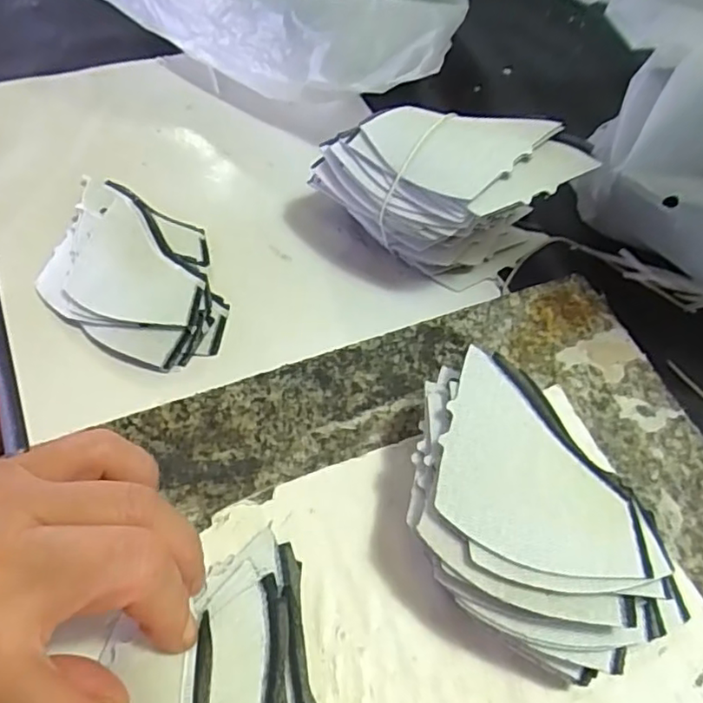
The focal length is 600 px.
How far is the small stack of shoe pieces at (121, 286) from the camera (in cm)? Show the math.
Opposite edges: (54, 248), (226, 327)
Physical span ≈ 10.5 cm
Span in the image = √((226 - 54)² + (327 - 248)²) = 189 px
Depth = focal length · physical span / span in the image = 600 · 10.5 / 189 = 33.3 cm
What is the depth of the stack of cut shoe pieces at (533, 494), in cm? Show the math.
Opposite edges: (425, 384), (653, 640)
Physical span ≈ 12.9 cm
Span in the image = √((653 - 425)² + (640 - 384)²) = 343 px
Depth = focal length · physical span / span in the image = 600 · 12.9 / 343 = 22.6 cm
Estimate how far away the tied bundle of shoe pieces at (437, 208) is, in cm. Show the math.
Opposite edges: (311, 164), (597, 164)
Physical span ≈ 15.4 cm
Span in the image = 597 - 311 = 286 px
Depth = focal length · physical span / span in the image = 600 · 15.4 / 286 = 32.3 cm
